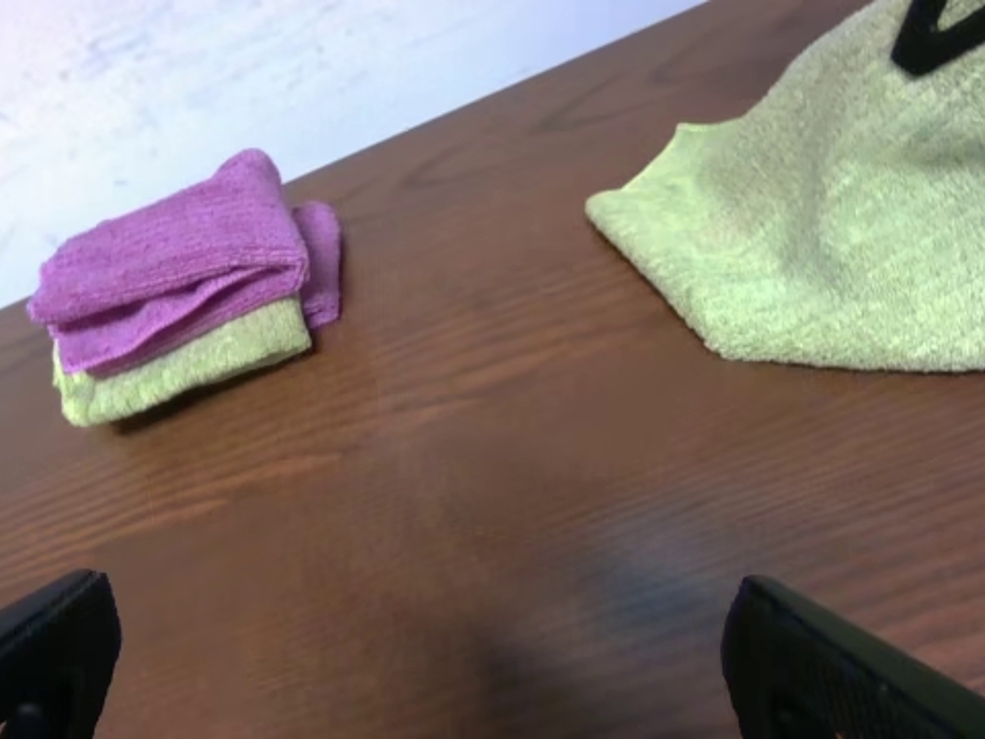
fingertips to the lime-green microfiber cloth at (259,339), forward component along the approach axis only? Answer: 275 millimeters.
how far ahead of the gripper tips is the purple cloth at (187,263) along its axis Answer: 273 millimeters.
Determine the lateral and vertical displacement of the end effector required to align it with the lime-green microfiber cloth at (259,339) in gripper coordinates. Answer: 87 millimeters to the left, then 78 millimeters down.
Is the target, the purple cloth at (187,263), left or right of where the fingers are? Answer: Left.
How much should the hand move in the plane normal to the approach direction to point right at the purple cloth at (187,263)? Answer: 121 millimeters to the left, then 33 millimeters down.
